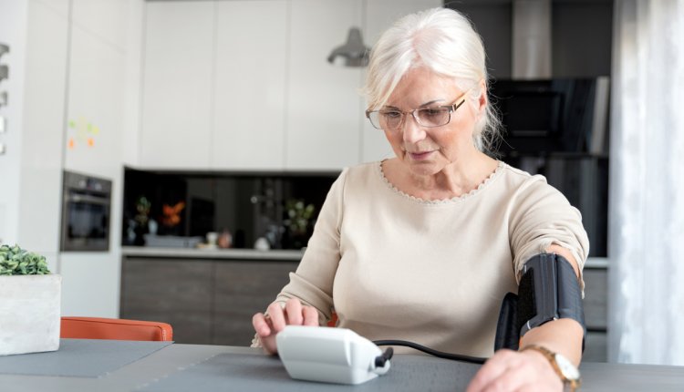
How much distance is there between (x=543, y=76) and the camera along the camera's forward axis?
15.3 feet

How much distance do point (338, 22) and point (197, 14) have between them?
944 mm

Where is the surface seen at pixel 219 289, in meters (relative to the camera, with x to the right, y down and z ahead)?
(-0.75, 0.57, 4.28)

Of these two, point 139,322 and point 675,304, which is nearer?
point 139,322

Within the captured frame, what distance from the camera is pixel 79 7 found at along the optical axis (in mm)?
3801

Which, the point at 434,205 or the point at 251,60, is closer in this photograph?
the point at 434,205

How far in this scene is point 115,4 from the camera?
423 centimetres

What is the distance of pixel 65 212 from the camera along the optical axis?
3.68m

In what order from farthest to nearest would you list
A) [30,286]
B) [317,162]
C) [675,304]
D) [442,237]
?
[317,162]
[675,304]
[442,237]
[30,286]

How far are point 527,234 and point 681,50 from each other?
1825 mm

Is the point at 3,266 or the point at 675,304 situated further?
the point at 675,304

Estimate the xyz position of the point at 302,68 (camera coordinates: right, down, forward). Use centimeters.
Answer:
(-26, -82, 451)

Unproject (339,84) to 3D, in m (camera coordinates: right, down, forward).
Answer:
(-0.01, -0.72, 4.49)

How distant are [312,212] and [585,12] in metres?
2.37

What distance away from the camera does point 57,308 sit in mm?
1074

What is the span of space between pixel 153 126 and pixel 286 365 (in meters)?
3.98

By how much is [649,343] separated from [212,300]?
2.47m

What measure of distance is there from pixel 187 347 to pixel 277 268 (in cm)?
309

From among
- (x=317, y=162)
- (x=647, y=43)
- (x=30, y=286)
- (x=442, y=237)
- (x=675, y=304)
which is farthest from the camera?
(x=317, y=162)

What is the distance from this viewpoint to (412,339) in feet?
4.36

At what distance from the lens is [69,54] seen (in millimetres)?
3730

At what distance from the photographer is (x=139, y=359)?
101 centimetres

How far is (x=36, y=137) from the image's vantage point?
11.3 ft
